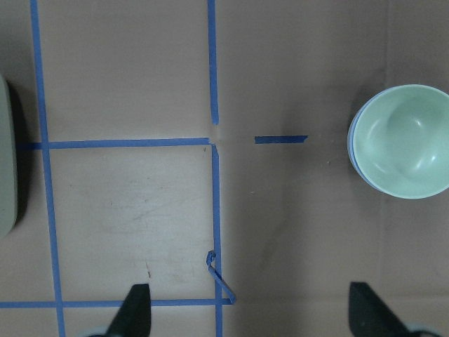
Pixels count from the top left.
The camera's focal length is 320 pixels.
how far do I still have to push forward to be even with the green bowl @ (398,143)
Close to 11.5 inches.
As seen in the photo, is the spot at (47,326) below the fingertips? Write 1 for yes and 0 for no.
1.
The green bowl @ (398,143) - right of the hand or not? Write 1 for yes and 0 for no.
1
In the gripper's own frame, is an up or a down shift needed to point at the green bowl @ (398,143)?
Move the gripper up.
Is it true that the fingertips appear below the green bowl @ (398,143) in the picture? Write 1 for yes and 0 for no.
1.
